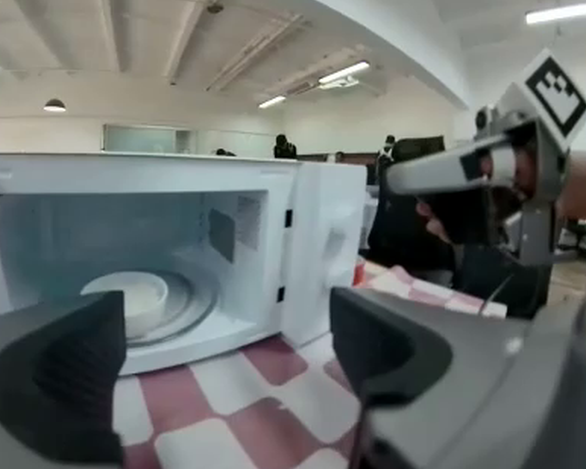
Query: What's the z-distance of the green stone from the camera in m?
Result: no green stone in this image
Query: Say the depth of the white bowl. (Unit: m)
Result: 0.22 meters
